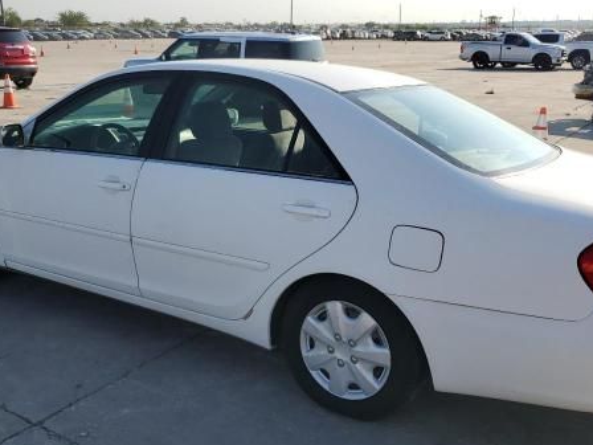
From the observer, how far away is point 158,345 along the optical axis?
3.89 m

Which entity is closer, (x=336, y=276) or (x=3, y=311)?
(x=336, y=276)

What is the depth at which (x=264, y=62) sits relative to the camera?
3.73 m

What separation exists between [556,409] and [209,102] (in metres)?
2.33

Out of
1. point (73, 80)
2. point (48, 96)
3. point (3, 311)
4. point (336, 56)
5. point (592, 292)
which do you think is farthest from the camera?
point (336, 56)

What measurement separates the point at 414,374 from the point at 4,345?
2.34m

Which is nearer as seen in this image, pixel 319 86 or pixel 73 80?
pixel 319 86

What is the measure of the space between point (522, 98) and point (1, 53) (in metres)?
13.8

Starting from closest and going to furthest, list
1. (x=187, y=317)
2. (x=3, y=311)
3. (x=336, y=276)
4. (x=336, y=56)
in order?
(x=336, y=276), (x=187, y=317), (x=3, y=311), (x=336, y=56)

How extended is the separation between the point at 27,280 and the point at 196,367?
182 cm

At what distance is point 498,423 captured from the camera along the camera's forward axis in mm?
3183

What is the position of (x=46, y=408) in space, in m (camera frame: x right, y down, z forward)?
(-1.18, 0.88, 3.20)

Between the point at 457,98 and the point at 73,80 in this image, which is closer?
the point at 457,98

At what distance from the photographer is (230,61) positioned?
3.68 meters

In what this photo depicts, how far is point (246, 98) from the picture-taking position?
11.3 feet

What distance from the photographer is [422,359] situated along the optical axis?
9.67 feet

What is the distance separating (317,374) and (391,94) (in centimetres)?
146

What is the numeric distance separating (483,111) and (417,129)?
0.92 meters

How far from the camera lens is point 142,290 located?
12.0 ft

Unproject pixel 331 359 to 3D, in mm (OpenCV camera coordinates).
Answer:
(162, 633, 3135)

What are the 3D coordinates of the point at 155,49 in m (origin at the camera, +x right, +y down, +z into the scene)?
(-9.74, -11.94, 46.31)

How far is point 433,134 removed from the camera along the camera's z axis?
10.6ft

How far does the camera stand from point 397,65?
3185 centimetres
